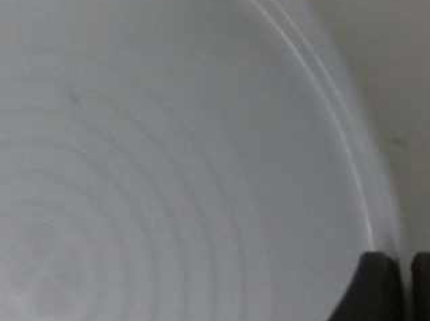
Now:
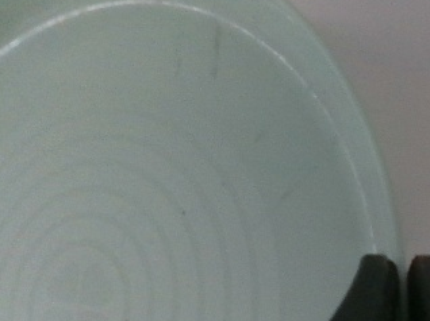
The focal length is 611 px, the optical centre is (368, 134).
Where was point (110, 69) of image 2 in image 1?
out of view
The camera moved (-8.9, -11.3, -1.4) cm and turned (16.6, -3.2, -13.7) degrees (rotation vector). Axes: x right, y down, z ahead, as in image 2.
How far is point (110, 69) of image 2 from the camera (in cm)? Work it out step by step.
Same point in image 1: out of view, so can't triangulate
Depth by eye ≈ 16.1 cm
